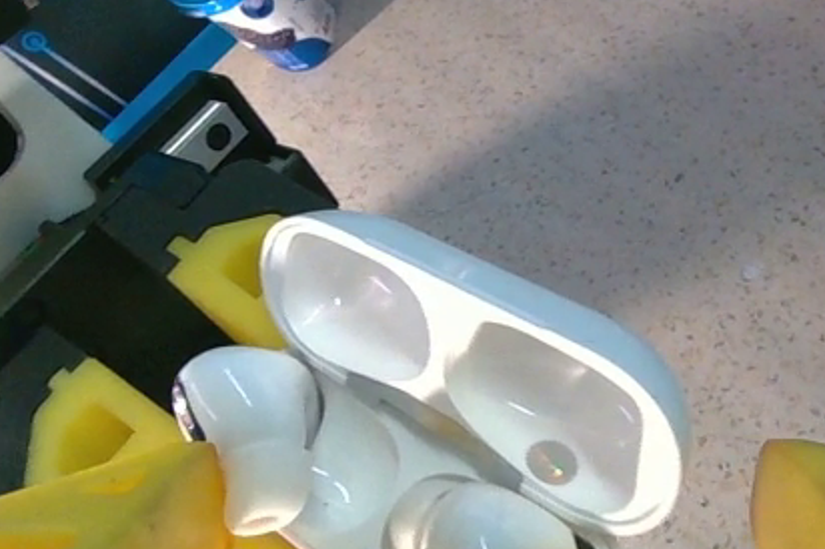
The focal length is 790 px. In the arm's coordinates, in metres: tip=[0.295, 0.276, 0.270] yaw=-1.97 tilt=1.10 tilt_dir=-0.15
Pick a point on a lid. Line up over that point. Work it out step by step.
Lid: pixel (561, 391)
Going straight down, the gripper lands at: (489, 481)
Error right in the image ≈ 0.013 m
Error up in the image ≈ 0.005 m
Image right, in the arm's axes = (cos(yaw), sin(yaw)) = (cos(-1.97), sin(-1.97)) = (-0.389, -0.921)
Image up, in the arm's axes = (-sin(yaw), cos(yaw)) = (0.921, -0.389)
Move = error right * image right + error up * image up = 0.013 * (-0.389, -0.921) + 0.005 * (0.921, -0.389) = (0.000, -0.014) m
Goal = tip + move = (0.295, 0.276) + (0.000, -0.014) = (0.295, 0.262) m
Distance to move = sqrt(0.000^2 + (-0.014)^2) = 0.014 m
Lined up to begin with (within 0.02 m)? 0.014 < 0.02, so yes
